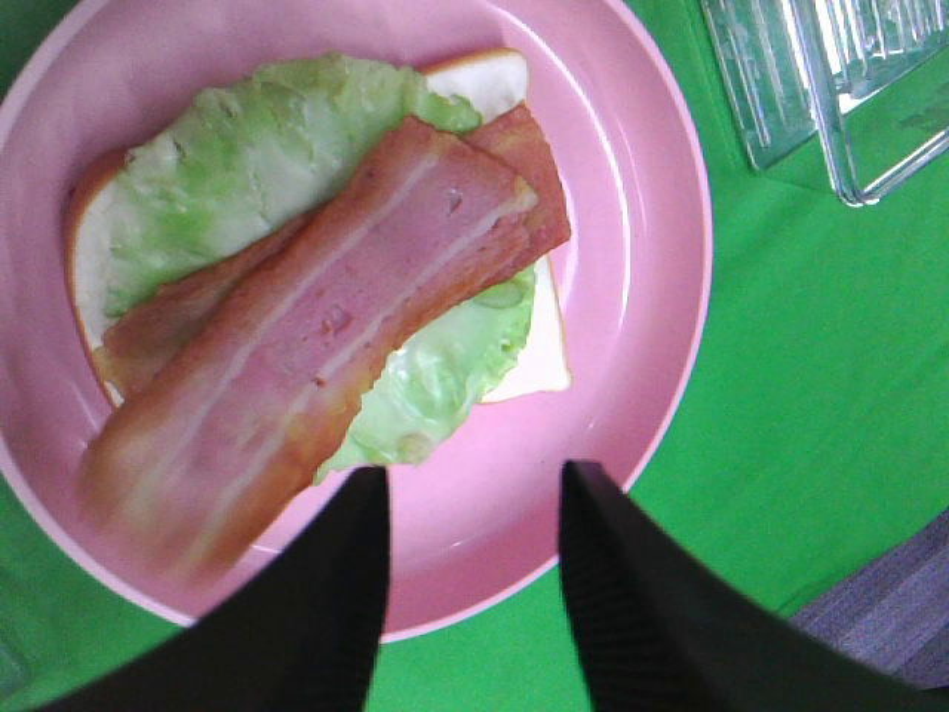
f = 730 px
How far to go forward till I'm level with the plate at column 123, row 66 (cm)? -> 8.1cm.
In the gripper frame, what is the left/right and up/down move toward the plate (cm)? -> 8.0cm to the left, 6.8cm up.
